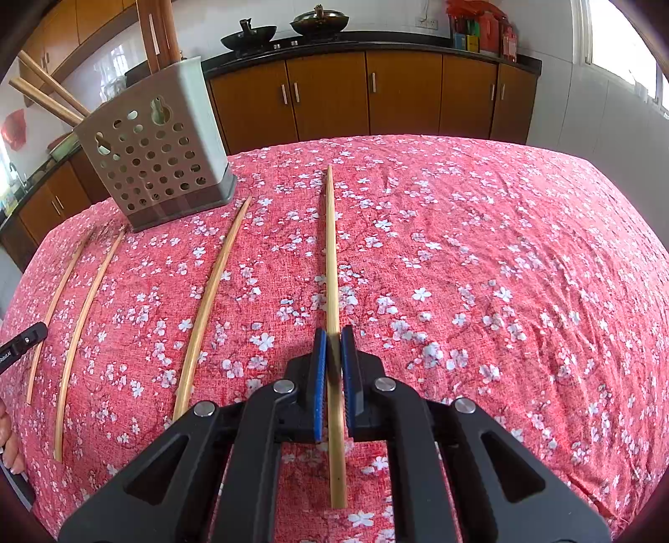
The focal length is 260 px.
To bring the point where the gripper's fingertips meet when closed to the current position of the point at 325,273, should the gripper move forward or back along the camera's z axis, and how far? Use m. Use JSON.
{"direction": "forward", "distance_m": 0.027}

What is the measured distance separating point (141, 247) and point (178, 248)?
0.182 ft

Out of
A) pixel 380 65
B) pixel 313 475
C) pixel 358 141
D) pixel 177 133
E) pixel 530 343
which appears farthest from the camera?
pixel 380 65

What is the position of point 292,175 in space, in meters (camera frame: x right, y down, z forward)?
(-0.041, -0.095, 0.240)

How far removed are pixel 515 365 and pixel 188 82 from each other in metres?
0.28

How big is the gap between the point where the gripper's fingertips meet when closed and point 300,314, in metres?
0.03

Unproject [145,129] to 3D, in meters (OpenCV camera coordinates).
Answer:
(-0.153, -0.115, 0.143)

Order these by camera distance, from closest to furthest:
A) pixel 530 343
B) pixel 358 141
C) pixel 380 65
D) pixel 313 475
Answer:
1. pixel 313 475
2. pixel 530 343
3. pixel 358 141
4. pixel 380 65

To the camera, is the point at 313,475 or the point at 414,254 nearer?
the point at 313,475

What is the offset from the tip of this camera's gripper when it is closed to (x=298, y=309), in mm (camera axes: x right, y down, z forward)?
(-21, -16, 12)

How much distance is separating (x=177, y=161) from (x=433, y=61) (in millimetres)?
1336

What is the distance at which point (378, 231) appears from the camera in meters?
0.18

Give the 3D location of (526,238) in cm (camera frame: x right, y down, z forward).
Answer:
(15.0, -2.6, 16.0)

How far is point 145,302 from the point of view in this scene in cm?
15.3

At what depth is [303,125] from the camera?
3.699ft

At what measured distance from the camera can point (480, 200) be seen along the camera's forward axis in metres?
0.20

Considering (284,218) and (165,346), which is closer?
(165,346)

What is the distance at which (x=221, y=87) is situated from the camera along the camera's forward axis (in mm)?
893

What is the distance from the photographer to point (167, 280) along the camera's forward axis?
16.5 cm

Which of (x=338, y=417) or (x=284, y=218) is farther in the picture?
(x=284, y=218)

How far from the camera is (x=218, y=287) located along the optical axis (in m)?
0.16

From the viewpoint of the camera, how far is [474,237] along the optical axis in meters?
0.17

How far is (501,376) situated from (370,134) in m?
1.35

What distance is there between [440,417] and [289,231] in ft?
0.51

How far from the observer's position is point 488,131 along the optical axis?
119.4 centimetres

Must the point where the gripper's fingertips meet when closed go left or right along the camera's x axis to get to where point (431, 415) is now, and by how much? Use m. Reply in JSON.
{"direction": "right", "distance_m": 0.030}

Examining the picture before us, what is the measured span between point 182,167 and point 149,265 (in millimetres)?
89
